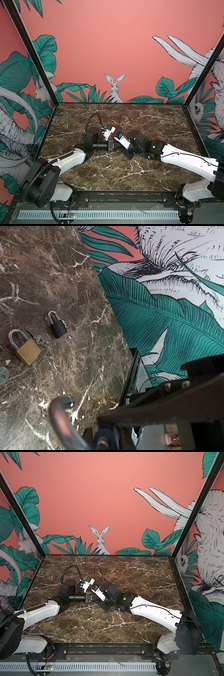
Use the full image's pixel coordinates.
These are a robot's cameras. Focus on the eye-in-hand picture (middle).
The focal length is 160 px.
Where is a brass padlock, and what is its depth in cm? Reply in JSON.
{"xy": [26, 349], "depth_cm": 24.4}
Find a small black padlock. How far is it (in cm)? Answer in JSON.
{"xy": [57, 325], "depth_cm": 31.7}
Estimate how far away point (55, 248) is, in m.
0.407
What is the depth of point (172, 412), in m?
0.084
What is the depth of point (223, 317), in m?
0.600
